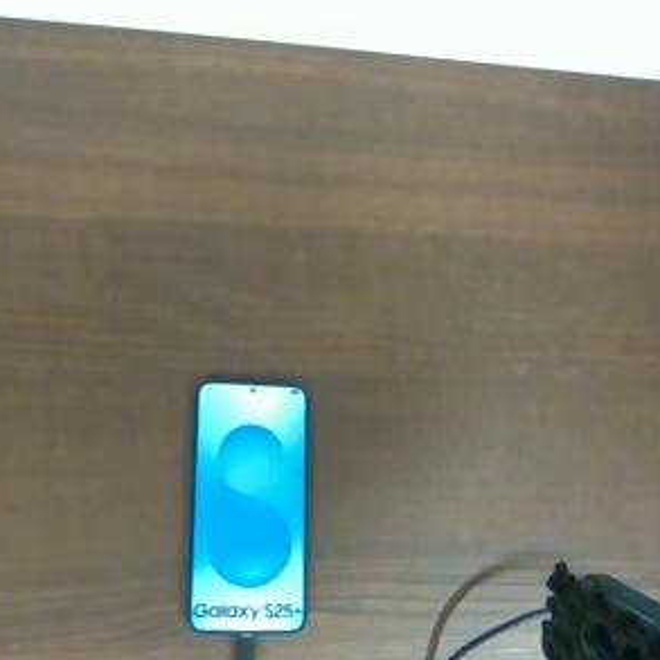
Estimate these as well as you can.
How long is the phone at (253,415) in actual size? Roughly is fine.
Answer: ~16 cm.
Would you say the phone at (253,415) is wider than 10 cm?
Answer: Nope.
